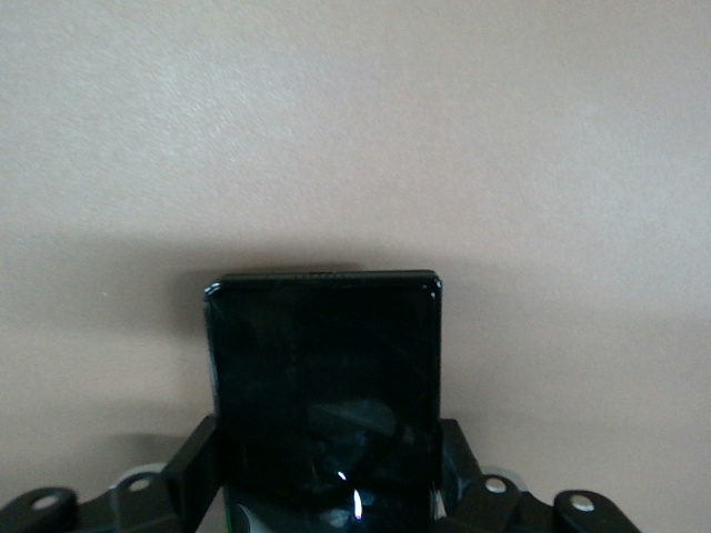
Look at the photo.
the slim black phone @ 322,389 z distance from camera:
13.6 centimetres
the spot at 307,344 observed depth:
13.4 centimetres
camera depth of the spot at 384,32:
14.1 centimetres
